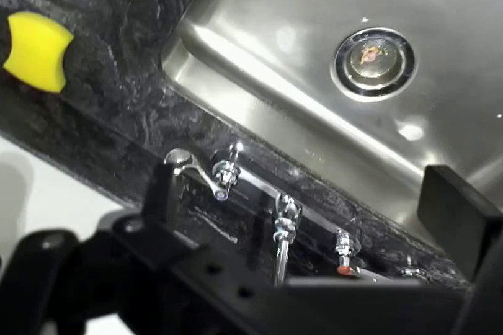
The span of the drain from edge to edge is 10.8 cm.
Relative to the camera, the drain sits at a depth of 66.2 cm.
